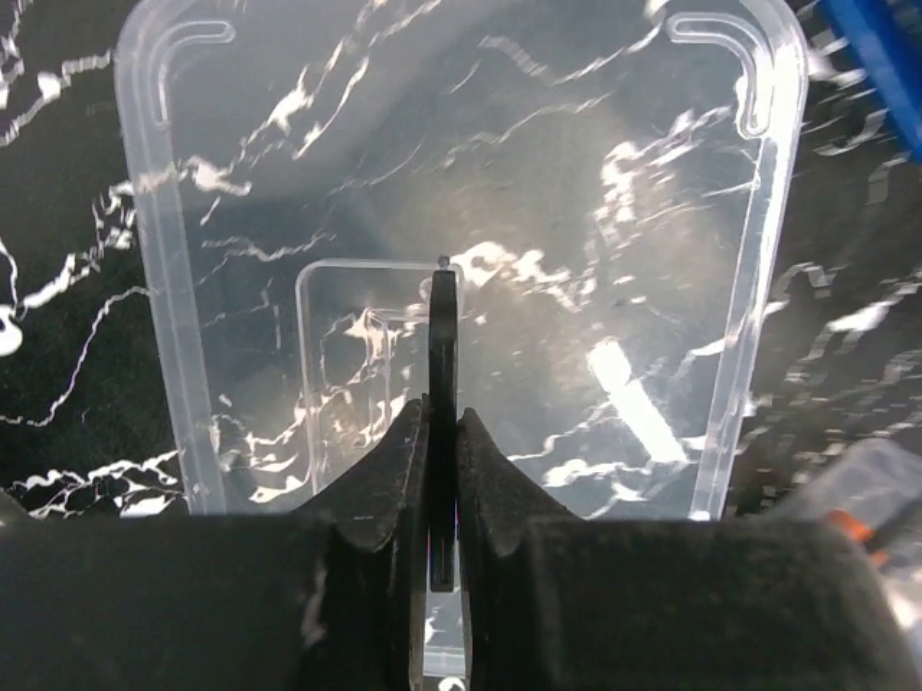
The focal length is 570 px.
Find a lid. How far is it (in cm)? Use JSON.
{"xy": [591, 151], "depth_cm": 22.8}
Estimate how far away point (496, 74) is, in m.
0.214
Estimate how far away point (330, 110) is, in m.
0.207
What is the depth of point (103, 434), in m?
0.221
